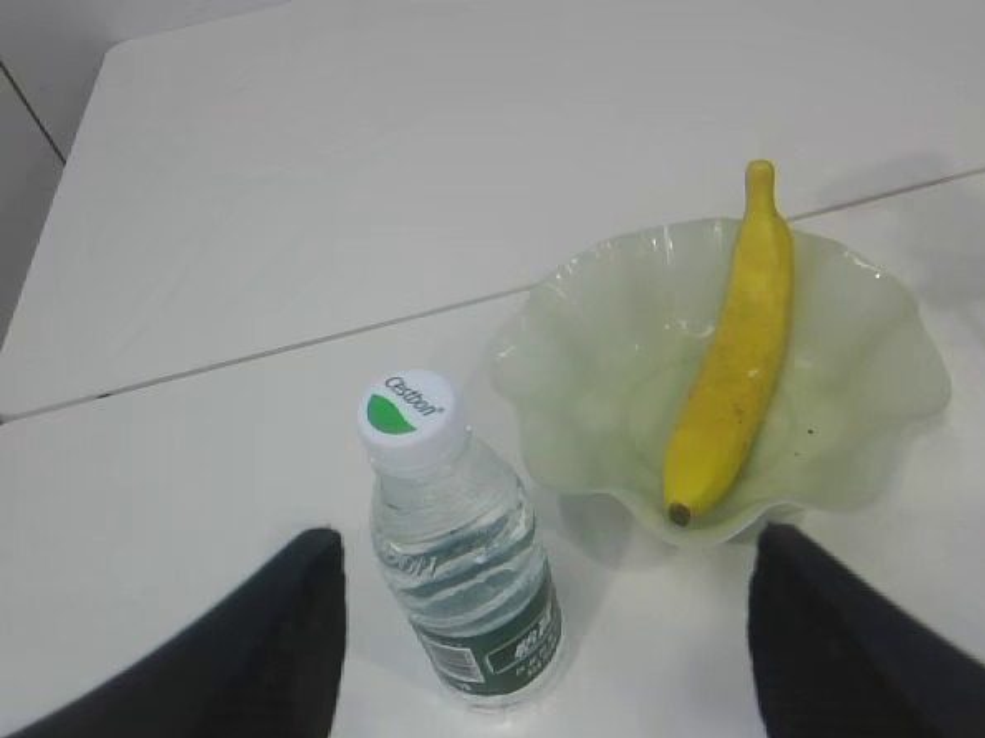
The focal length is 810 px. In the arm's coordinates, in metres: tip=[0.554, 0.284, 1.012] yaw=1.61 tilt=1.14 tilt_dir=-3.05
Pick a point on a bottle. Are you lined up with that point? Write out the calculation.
Bottle: pixel (454, 538)
Going straight down, the gripper lands: below the picture
Offset right in the picture ≈ -0.042 m
Offset up in the picture ≈ 0.086 m
Picture right, in the arm's axes = (cos(yaw), sin(yaw)) = (cos(1.61), sin(1.61)) = (-0.039, 0.999)
Picture up, in the arm's axes = (-sin(yaw), cos(yaw)) = (-0.999, -0.039)
Move = offset right * picture right + offset up * picture up = -0.042 * (-0.039, 0.999) + 0.086 * (-0.999, -0.039) = (-0.084, -0.045) m
Target = tip + move = (0.554, 0.284) + (-0.084, -0.045) = (0.470, 0.239) m
Distance to move = sqrt((-0.084)^2 + (-0.045)^2) = 0.095 m
Lined up (within 0.02 m)? 0.095 >= 0.02, so no
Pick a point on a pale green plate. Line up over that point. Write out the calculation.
Pale green plate: pixel (598, 359)
Going straight down, the gripper lands: below the picture
Offset right in the picture ≈ 0.009 m
Offset up in the picture ≈ 0.275 m
Picture right, in the arm's axes = (cos(yaw), sin(yaw)) = (cos(1.61), sin(1.61)) = (-0.039, 0.999)
Picture up, in the arm's axes = (-sin(yaw), cos(yaw)) = (-0.999, -0.039)
Move = offset right * picture right + offset up * picture up = 0.009 * (-0.039, 0.999) + 0.275 * (-0.999, -0.039) = (-0.275, -0.002) m
Target = tip + move = (0.554, 0.284) + (-0.275, -0.002) = (0.279, 0.282) m
Distance to move = sqrt((-0.275)^2 + (-0.002)^2) = 0.275 m
Lined up before moving (within 0.02 m)? 0.275 >= 0.02, so no
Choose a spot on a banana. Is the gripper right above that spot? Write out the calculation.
Banana: pixel (730, 396)
Going straight down, the gripper lands: below the picture
Offset right in the picture ≈ 0.074 m
Offset up in the picture ≈ 0.217 m
Picture right, in the arm's axes = (cos(yaw), sin(yaw)) = (cos(1.61), sin(1.61)) = (-0.039, 0.999)
Picture up, in the arm's axes = (-sin(yaw), cos(yaw)) = (-0.999, -0.039)
Move = offset right * picture right + offset up * picture up = 0.074 * (-0.039, 0.999) + 0.217 * (-0.999, -0.039) = (-0.220, 0.065) m
Target = tip + move = (0.554, 0.284) + (-0.220, 0.065) = (0.334, 0.349) m
Distance to move = sqrt((-0.220)^2 + 0.065^2) = 0.229 m
Lined up (within 0.02 m)? 0.229 >= 0.02, so no
